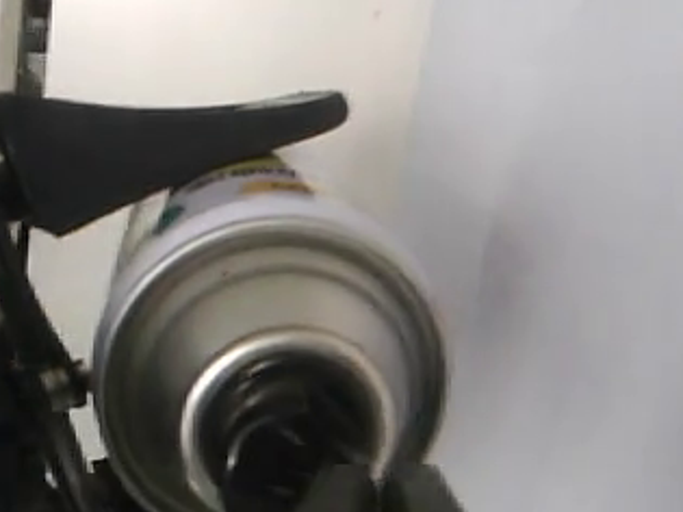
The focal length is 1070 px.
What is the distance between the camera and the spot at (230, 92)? 45 cm
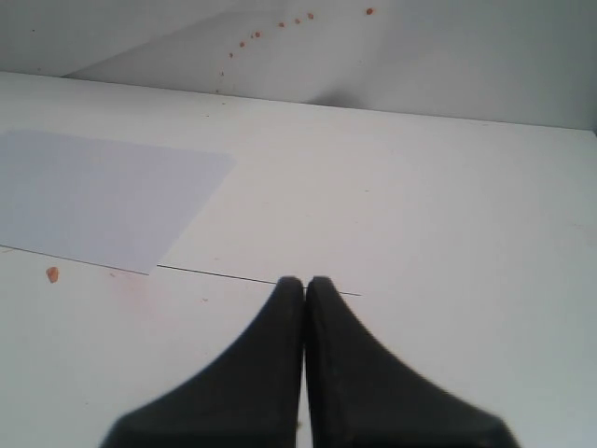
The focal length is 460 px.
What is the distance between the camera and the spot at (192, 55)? 69 cm
